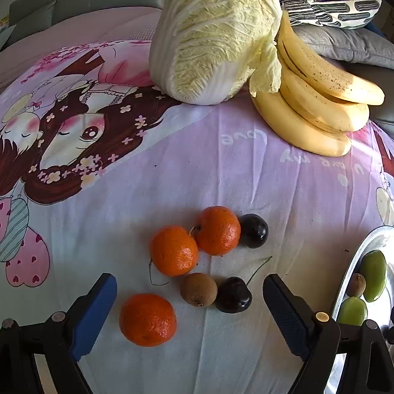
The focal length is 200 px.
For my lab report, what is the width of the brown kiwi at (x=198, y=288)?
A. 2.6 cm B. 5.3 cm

A

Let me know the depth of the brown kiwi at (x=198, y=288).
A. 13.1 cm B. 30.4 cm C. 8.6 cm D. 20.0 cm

A

